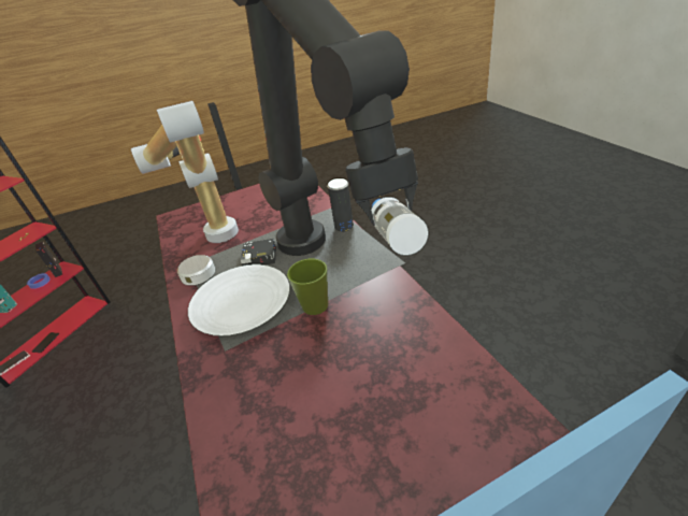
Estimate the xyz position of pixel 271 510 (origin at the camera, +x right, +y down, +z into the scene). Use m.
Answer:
(-0.099, 0.345, 0.540)

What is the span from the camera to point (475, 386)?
649 millimetres

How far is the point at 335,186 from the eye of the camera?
0.99m

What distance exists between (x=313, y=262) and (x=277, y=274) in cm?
13.4

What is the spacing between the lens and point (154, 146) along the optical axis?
0.96 meters

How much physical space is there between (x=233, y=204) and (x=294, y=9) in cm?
78.0

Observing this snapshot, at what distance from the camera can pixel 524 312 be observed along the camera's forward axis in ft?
6.40

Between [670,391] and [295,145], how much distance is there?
2.394 ft

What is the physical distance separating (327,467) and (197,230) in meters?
0.82

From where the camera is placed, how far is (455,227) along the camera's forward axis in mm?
2608

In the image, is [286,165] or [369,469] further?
[286,165]

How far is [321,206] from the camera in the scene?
1194 mm

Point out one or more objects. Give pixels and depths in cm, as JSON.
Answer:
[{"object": "can", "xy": [341, 205], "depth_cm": 101.5}, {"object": "bottle", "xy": [399, 226], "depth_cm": 59.5}, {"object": "cup", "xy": [313, 290], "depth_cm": 77.8}, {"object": "box", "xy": [258, 253], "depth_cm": 98.8}]

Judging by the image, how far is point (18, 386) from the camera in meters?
1.99

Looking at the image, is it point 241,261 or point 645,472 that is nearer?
point 241,261

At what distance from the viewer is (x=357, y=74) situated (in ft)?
1.72

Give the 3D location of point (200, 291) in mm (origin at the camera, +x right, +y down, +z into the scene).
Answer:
(-329, 78, 906)

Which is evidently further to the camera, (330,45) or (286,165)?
(286,165)
